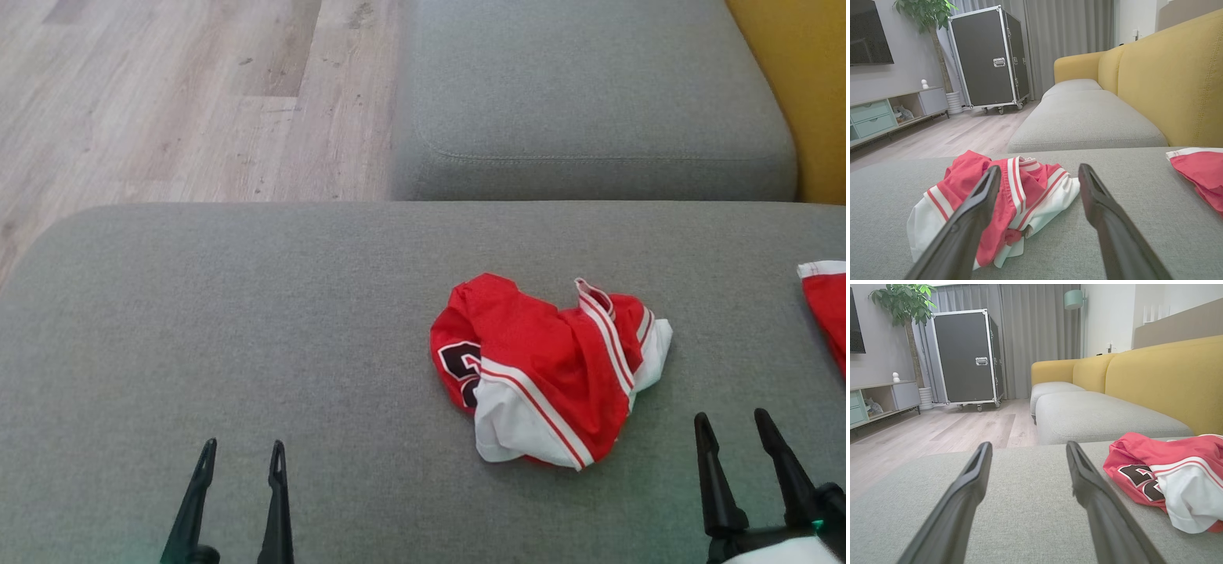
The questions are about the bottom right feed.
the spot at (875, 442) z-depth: 169 centimetres.
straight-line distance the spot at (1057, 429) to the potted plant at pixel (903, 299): 315 centimetres.
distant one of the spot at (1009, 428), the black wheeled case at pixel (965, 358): The black wheeled case at pixel (965, 358).
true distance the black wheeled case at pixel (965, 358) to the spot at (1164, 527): 276 centimetres.
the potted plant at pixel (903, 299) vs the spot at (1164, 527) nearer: The spot at (1164, 527).
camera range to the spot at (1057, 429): 77 centimetres.
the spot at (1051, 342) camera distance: 370 centimetres.
